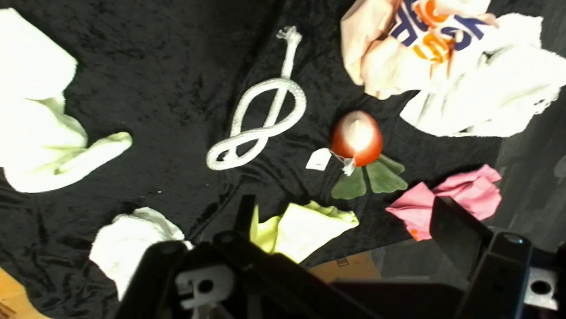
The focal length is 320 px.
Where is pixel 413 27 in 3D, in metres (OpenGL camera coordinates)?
(0.150, 0.154, -0.376)

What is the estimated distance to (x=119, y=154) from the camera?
472 millimetres

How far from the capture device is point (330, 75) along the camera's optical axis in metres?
0.472

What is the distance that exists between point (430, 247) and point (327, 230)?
2.050m

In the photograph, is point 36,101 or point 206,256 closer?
point 206,256

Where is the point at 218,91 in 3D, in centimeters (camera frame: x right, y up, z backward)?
(-9.1, 9.7, -44.9)

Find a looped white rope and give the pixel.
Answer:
(288, 62)

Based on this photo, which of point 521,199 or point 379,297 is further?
point 521,199

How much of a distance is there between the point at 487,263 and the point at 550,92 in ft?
1.721

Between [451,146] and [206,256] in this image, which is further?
[451,146]

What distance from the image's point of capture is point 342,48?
1.377 ft

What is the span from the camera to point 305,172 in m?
0.562

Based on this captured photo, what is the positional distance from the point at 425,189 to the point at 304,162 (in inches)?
10.01

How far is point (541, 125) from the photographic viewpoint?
1.604 meters

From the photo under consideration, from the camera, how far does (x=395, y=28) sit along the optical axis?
386mm

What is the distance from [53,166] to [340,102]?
390mm

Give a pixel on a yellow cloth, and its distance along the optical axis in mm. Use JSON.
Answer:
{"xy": [305, 230], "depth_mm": 573}

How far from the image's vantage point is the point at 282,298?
82mm

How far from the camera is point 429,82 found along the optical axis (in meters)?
0.410

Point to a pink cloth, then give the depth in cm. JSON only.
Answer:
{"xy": [473, 190], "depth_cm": 62.5}
